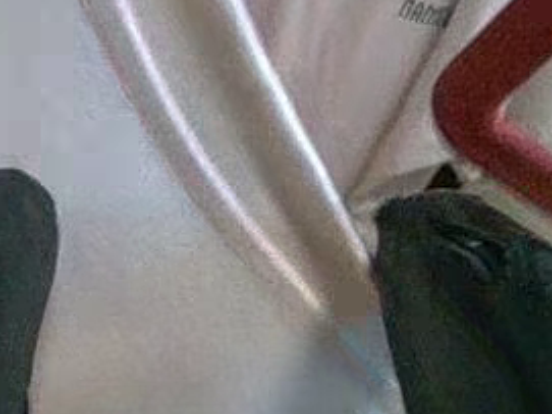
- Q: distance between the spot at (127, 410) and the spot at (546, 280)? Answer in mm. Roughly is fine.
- 59 mm.
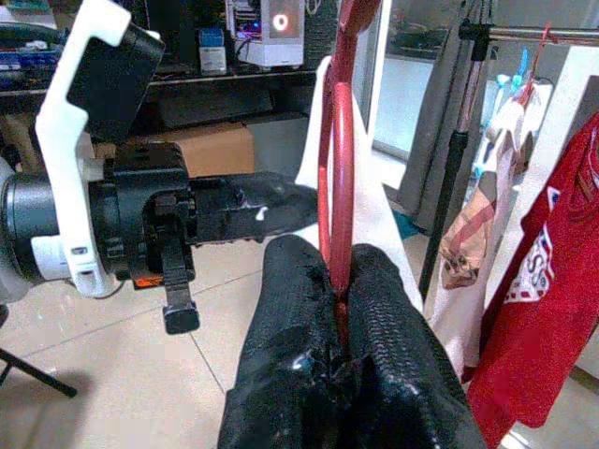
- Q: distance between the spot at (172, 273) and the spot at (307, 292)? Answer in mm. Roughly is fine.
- 102 mm.
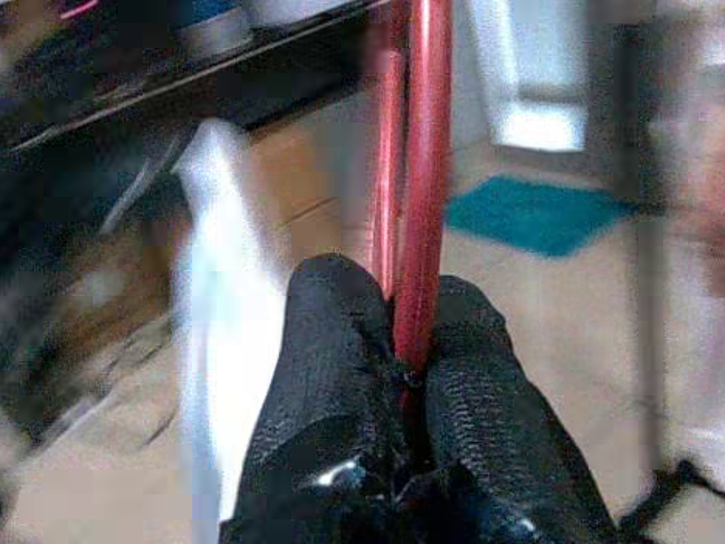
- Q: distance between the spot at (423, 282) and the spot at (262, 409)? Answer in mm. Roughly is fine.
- 22 mm.
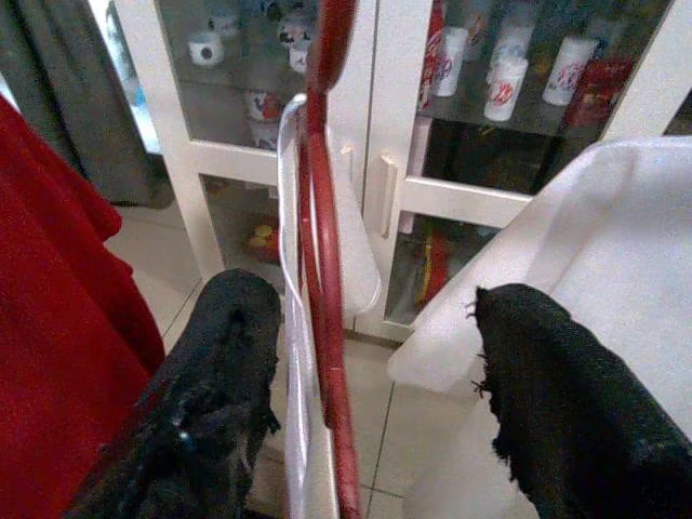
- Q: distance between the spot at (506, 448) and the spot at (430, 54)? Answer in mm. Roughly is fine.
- 569 mm.
